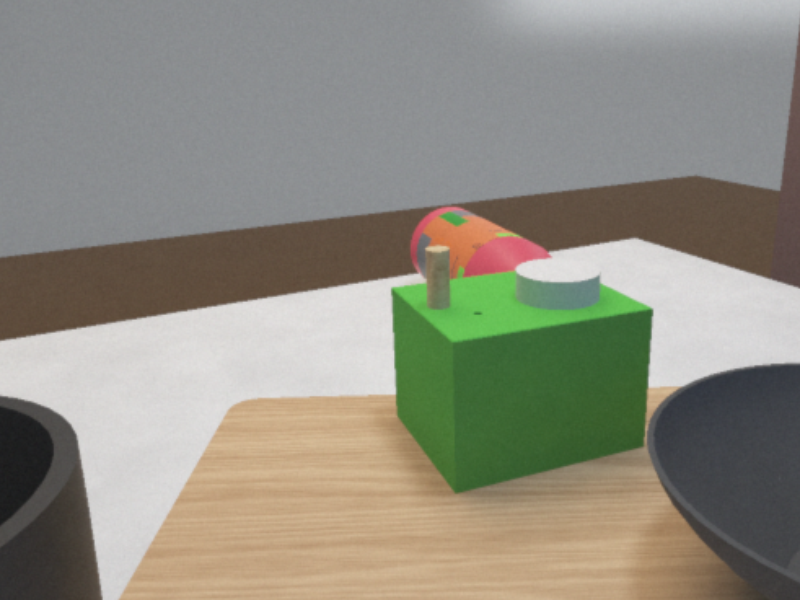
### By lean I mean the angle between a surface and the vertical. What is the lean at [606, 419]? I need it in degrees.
around 0 degrees

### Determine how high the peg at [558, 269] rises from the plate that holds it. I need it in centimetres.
around 1.3 cm

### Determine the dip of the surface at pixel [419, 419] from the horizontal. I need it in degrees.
around 90 degrees

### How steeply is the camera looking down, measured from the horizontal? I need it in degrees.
around 18 degrees

